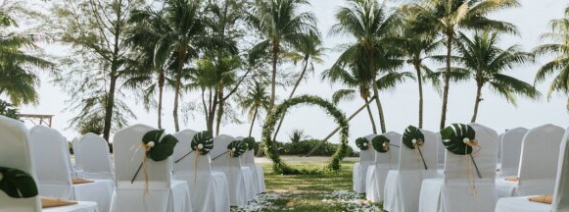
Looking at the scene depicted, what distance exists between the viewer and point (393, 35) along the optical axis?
2289cm

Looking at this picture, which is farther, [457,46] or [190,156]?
[457,46]

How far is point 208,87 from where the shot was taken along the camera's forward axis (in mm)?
22750

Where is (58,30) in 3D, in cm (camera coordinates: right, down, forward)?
(-1153, -383, 2509)

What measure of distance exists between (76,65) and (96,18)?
3117mm

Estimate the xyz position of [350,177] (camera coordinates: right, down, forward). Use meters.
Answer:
(1.80, 1.95, 13.14)

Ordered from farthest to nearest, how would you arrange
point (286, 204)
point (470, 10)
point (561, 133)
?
point (470, 10) → point (286, 204) → point (561, 133)

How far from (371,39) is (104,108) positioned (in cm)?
1553

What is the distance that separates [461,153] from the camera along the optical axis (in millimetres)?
3731

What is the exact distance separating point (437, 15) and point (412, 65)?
4388 millimetres

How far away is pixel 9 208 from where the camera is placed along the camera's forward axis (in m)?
2.39

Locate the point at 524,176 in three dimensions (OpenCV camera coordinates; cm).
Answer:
(180, 53, 354)

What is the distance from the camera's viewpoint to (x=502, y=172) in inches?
202

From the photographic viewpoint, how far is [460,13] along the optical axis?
64.1 ft

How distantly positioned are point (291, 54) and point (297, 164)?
30.4ft

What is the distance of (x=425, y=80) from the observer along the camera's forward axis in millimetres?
26476

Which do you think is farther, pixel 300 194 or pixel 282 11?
pixel 282 11

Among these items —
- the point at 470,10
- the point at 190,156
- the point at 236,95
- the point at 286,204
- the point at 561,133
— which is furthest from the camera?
the point at 236,95

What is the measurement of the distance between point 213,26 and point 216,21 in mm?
1817

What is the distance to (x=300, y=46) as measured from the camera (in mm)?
22386

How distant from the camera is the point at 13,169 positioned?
85.3 inches

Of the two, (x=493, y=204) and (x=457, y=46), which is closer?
(x=493, y=204)

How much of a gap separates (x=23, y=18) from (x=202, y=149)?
21754mm
